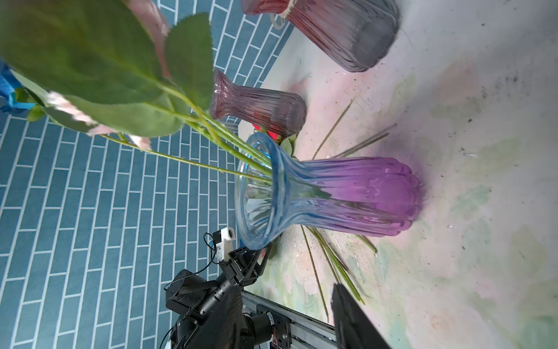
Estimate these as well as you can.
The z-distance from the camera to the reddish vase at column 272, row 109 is 45.6 centimetres.
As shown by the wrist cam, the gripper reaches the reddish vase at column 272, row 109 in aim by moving up.
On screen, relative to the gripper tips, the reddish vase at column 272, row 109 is higher.
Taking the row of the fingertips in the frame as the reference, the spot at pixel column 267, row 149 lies above it.
